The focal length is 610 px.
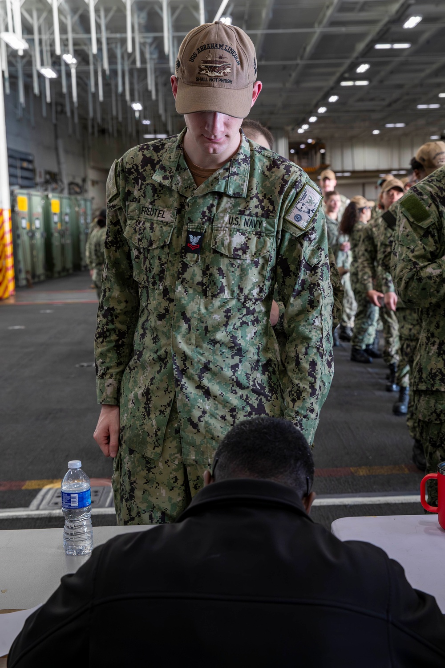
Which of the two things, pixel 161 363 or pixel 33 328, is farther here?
pixel 33 328

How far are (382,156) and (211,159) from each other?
2823cm

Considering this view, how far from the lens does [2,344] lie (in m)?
7.76

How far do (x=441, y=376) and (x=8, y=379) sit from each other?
4822mm

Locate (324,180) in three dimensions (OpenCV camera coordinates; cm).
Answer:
(117, -177, 698)

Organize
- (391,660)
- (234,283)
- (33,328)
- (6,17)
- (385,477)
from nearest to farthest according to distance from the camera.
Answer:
1. (391,660)
2. (234,283)
3. (385,477)
4. (33,328)
5. (6,17)

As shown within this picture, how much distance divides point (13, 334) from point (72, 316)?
5.30 ft

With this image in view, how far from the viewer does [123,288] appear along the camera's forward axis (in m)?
1.66

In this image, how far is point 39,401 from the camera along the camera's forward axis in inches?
206

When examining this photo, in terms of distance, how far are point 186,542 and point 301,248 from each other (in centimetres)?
92

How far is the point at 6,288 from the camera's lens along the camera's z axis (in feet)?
41.8

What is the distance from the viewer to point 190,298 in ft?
4.92

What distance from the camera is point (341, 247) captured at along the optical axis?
24.6ft

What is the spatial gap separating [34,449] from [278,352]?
9.74ft

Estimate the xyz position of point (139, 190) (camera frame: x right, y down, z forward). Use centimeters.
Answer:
(-21, -37, 156)

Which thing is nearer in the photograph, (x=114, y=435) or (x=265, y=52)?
(x=114, y=435)

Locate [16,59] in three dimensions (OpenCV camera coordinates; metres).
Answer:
(-4.60, -6.13, 13.57)

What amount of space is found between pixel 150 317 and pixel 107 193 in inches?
15.4

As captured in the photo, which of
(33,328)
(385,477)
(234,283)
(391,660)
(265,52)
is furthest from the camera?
(265,52)

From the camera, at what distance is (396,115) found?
72.1ft

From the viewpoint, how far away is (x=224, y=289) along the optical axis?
1499mm

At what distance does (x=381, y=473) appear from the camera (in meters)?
3.62
